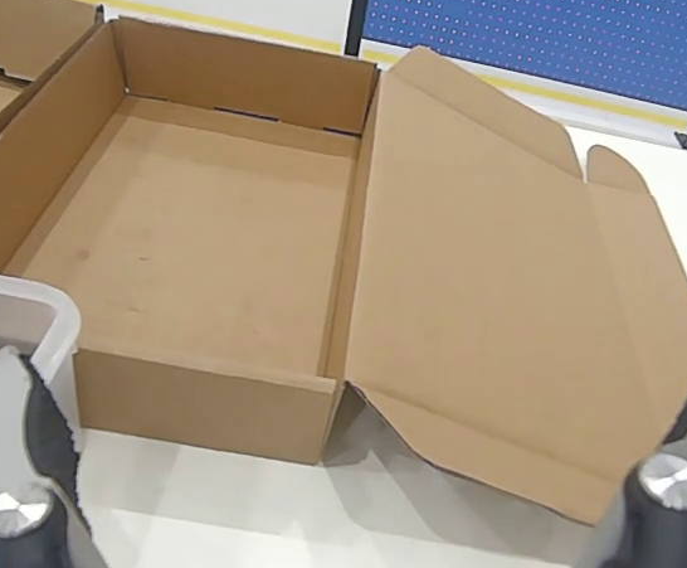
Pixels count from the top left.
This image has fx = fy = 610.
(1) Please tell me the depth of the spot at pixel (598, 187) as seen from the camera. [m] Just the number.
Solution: 0.52
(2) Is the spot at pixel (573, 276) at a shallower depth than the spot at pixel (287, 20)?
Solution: Yep
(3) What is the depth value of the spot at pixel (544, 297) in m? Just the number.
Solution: 0.37
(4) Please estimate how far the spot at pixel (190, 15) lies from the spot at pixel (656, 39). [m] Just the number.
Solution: 1.80
